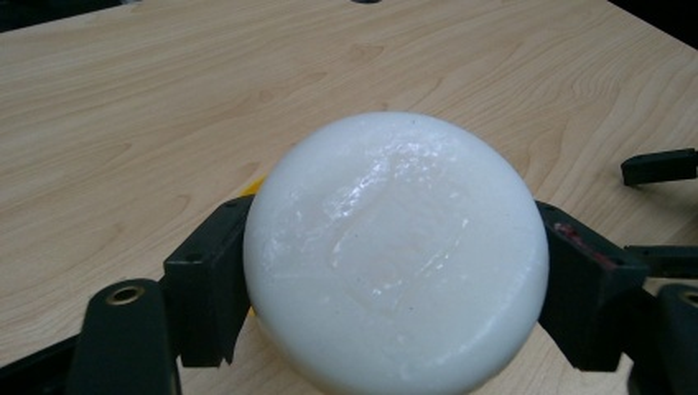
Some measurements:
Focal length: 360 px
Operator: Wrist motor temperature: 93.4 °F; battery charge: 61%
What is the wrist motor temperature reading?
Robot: The wrist motor temperature is 93.4 °F.
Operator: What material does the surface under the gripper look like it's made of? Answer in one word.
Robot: Wood
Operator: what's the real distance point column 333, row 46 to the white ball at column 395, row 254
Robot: 30.2 centimeters or so.
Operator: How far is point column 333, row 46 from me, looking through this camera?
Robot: Roughly 33.0 centimeters.
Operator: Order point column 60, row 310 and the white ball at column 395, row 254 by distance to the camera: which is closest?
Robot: The closer one is the white ball at column 395, row 254.
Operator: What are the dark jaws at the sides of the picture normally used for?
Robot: They are used for gripping and holding things.
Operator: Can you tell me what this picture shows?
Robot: A shiny, round white object sits between two dark gripper jaws, with a light wood-grain surface behind it and a bit of something yellow showing at its edge.
